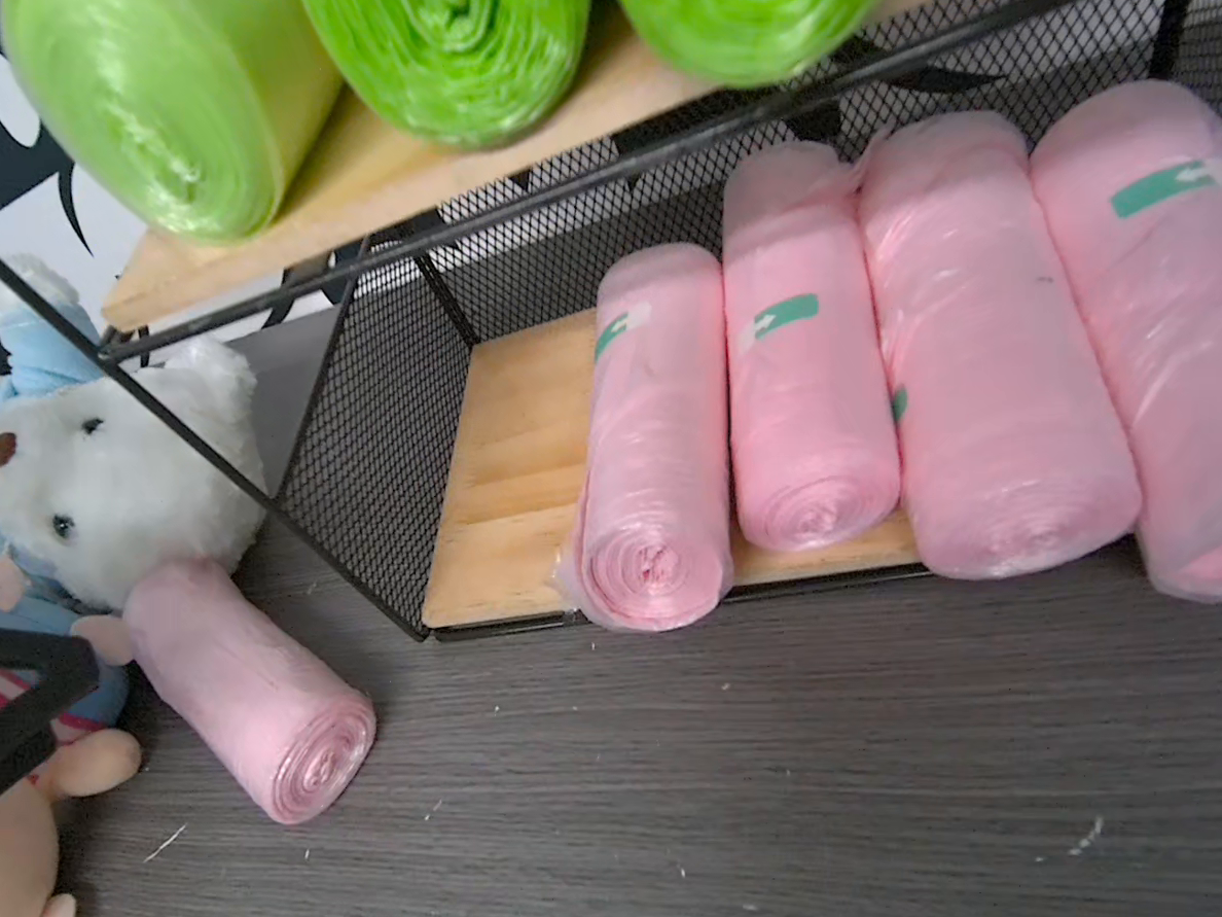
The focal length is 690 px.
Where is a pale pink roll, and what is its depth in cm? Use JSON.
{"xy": [1021, 490], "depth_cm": 16.9}
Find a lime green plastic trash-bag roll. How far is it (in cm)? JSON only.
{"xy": [178, 78], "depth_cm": 12.0}
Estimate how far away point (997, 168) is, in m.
0.212
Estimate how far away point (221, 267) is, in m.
0.154
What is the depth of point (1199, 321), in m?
0.166
